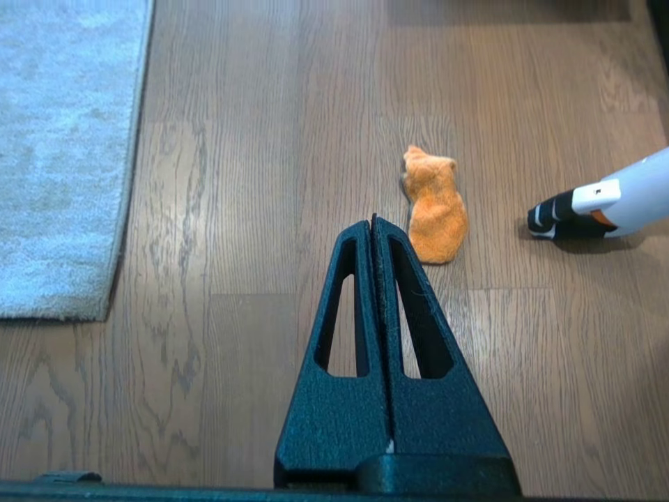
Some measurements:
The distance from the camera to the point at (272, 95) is 76.8 centimeters.
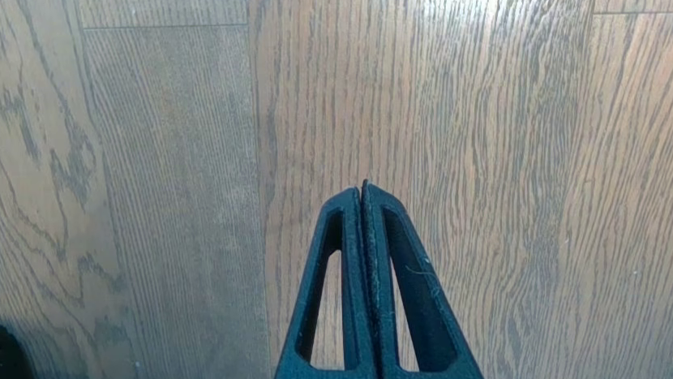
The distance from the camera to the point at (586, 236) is 45.3 centimeters.
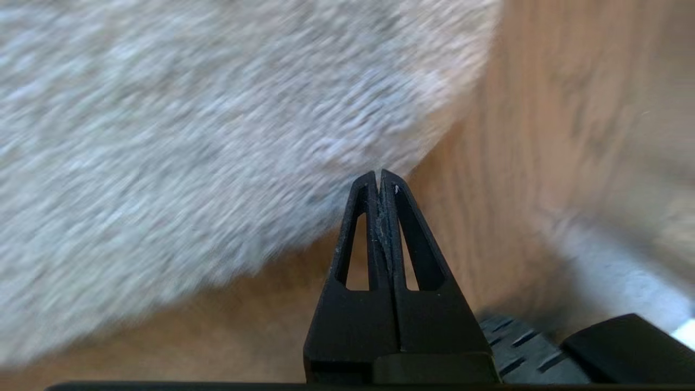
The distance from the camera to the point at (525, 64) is 19.2 centimeters.
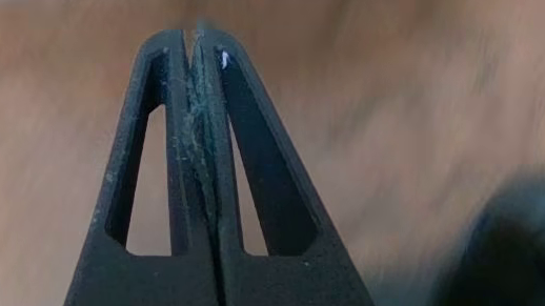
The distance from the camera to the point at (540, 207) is 34.4 centimeters.
